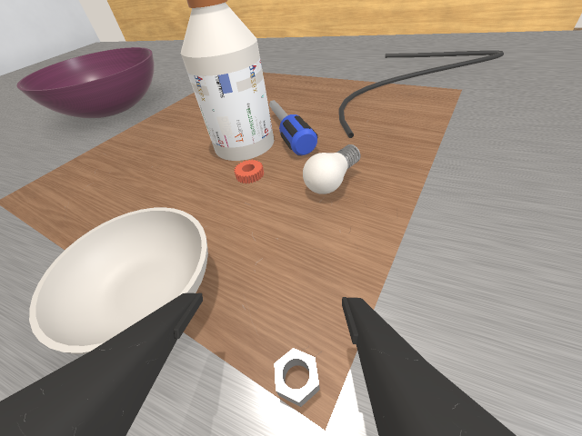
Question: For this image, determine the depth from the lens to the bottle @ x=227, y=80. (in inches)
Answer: Around 8.6 in.

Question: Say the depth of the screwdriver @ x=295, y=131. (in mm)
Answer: The depth is 246 mm.

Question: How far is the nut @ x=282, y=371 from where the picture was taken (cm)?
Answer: I'd say 12.4 cm.

